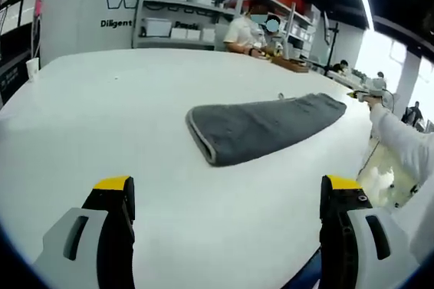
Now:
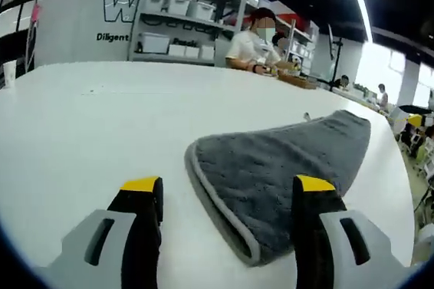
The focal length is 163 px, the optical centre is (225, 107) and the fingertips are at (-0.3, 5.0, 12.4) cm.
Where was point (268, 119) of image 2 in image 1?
[251, 96]
